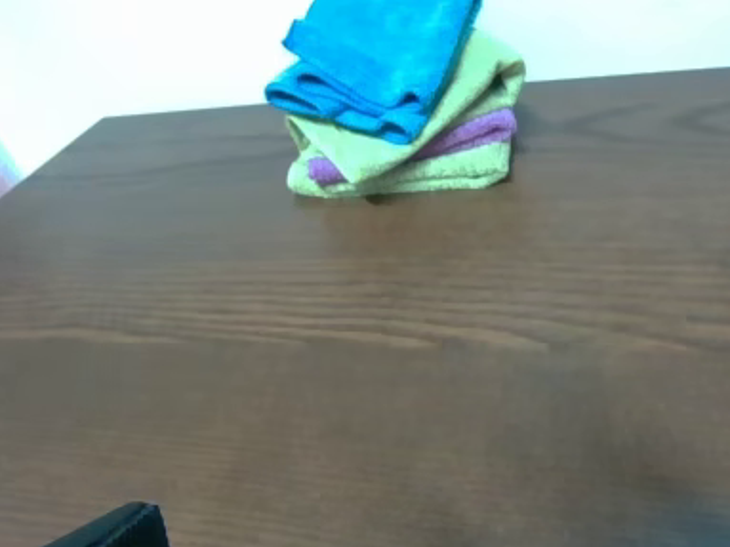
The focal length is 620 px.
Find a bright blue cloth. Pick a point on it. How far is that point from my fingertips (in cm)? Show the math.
Where the fingertips would meet: at (441, 540), depth ≈ 9.5 cm
Bright blue cloth: at (376, 40), depth ≈ 42.9 cm
Ahead = object depth - fingertip depth = 42.9 - 9.5 = 33.4 cm
Right of the fingertips ≈ -4.9 cm
Down from the fingertips ≈ -22.9 cm
Total distance = √(ahead² + right² + down²) = √(33.4² + (-4.9)² + (-22.9)²) = 40.8 cm
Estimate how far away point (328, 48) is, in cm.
40.9
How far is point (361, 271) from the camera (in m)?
0.397
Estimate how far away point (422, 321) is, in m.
0.353
